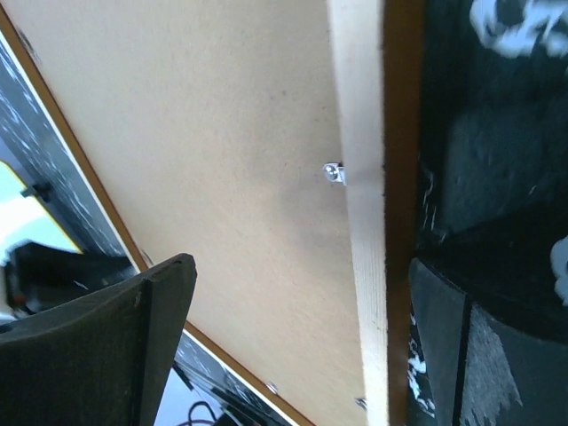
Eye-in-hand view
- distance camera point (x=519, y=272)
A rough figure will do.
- 5 inches.
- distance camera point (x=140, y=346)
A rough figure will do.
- 4 inches.
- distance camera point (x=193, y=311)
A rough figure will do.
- 18 inches.
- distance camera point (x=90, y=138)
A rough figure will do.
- 14 inches.
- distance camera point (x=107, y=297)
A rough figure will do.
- 4 inches.
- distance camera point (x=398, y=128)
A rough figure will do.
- 4 inches.
